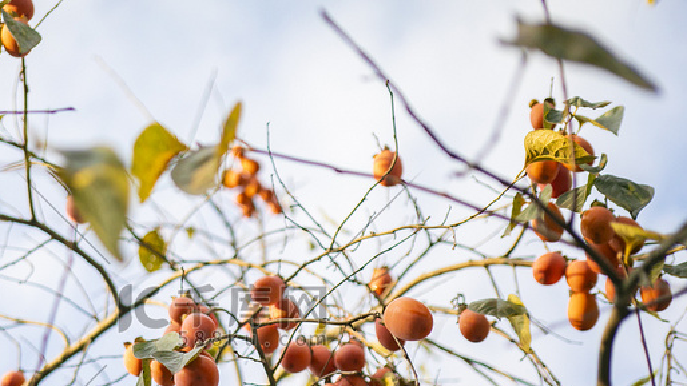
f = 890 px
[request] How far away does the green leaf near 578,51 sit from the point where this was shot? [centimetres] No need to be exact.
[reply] approx. 56 cm
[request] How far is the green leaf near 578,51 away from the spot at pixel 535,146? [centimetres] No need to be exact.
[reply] approx. 64 cm
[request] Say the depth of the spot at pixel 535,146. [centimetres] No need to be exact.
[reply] approx. 117 cm
